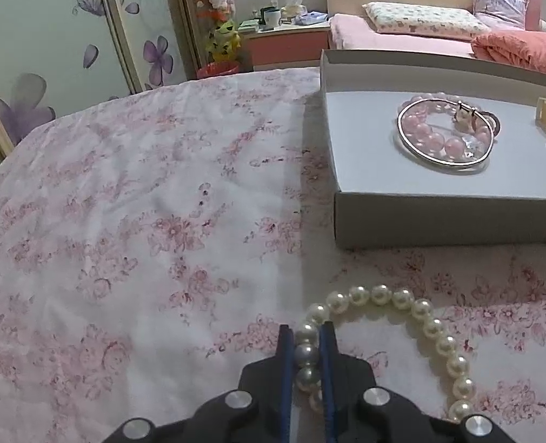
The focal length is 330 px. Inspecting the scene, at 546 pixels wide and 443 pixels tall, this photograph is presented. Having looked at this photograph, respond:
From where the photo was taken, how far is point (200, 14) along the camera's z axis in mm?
1700

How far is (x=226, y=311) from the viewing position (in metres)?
0.142

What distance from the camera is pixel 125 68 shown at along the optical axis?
4.134 ft

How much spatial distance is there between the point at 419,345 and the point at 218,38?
2.033 meters

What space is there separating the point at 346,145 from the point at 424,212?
0.099 meters

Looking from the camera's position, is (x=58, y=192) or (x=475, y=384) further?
(x=58, y=192)

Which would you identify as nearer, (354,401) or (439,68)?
(354,401)

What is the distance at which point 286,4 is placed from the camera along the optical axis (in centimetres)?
175.6

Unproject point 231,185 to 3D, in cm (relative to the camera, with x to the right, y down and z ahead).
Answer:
(-2.6, -2.3, 20.4)

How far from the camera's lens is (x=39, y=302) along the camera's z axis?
0.527ft

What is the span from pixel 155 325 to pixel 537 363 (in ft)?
0.561

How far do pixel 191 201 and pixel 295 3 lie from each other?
201.7 cm

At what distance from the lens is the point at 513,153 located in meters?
0.193

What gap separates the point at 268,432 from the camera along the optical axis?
2.47 inches

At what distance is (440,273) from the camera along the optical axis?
0.138 meters

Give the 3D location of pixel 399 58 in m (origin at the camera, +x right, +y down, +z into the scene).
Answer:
(0.113, -0.155, 0.268)

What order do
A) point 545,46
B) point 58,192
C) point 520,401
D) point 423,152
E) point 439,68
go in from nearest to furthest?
point 520,401, point 423,152, point 58,192, point 439,68, point 545,46

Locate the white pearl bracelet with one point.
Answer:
[420, 321]
